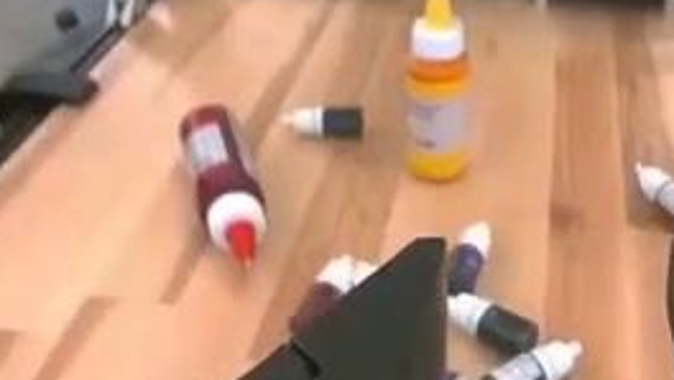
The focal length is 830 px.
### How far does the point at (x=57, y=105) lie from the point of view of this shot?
approximately 0.569 m

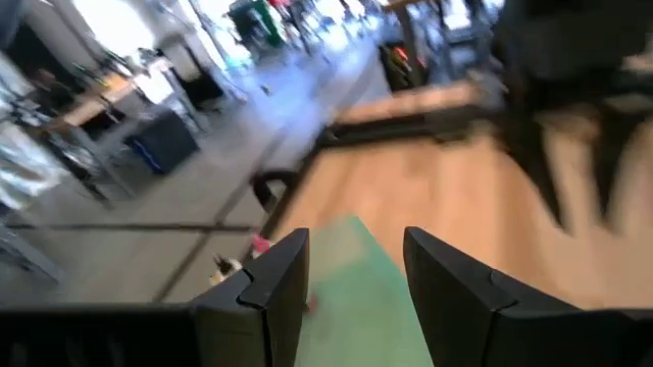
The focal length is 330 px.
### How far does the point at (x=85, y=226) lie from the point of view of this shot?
approximately 2.923 m

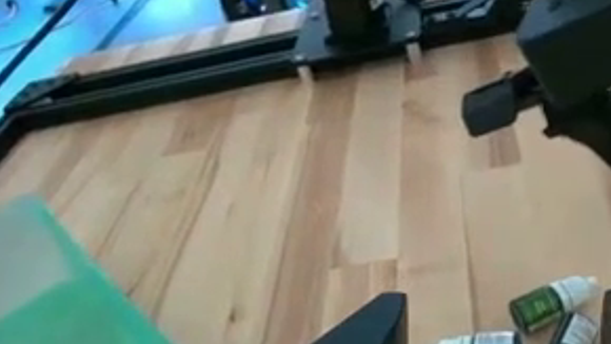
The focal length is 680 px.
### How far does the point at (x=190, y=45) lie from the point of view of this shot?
approximately 0.834 m

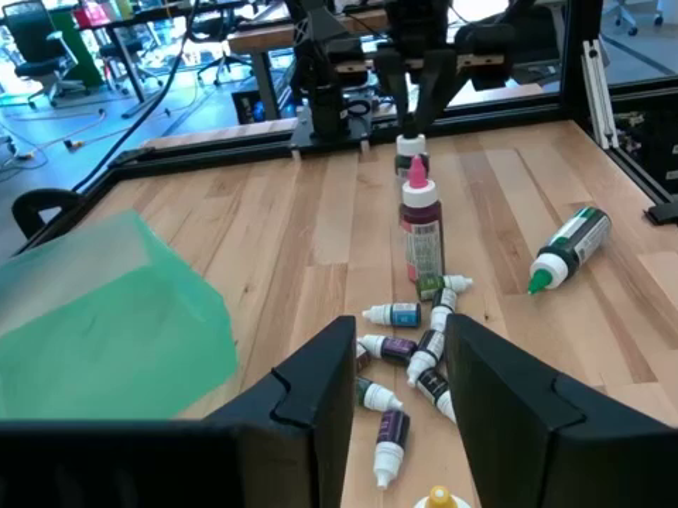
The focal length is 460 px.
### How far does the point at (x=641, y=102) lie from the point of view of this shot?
approximately 0.631 m

